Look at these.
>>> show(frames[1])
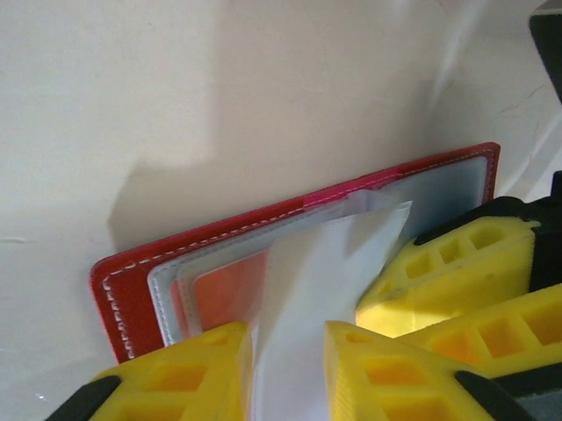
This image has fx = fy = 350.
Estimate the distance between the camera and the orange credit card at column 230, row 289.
93 millimeters
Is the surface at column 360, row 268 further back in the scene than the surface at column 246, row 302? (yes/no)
yes
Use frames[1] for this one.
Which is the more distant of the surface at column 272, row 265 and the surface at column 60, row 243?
the surface at column 272, row 265
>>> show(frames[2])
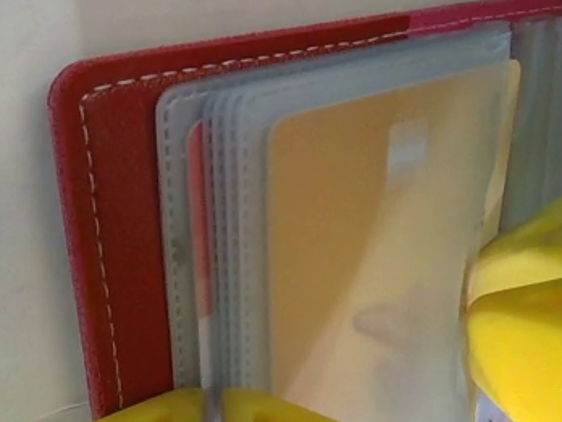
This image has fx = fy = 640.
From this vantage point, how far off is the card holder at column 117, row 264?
78 millimeters
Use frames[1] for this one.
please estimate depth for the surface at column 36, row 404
82 millimeters
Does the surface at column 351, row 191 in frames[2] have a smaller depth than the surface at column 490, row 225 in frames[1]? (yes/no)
yes
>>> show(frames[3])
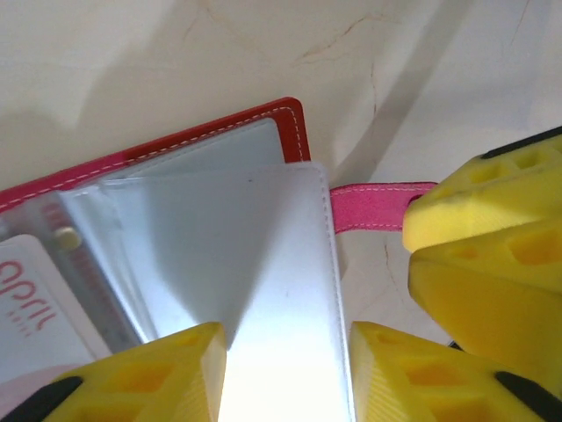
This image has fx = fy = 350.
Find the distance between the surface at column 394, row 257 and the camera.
187 millimeters
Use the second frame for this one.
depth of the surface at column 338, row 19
96 millimeters
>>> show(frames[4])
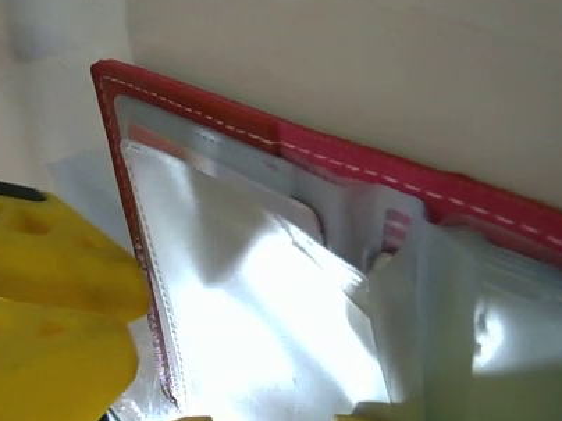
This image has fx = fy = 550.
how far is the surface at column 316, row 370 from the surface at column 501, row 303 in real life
45 millimeters
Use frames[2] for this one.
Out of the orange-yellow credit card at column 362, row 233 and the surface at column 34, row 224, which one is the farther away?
the orange-yellow credit card at column 362, row 233
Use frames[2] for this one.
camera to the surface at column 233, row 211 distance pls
82 millimeters
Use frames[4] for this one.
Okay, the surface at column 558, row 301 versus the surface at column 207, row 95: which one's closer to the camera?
the surface at column 558, row 301
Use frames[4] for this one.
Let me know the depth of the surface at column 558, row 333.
58 millimeters
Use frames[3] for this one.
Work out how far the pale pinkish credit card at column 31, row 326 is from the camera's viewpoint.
81 millimeters
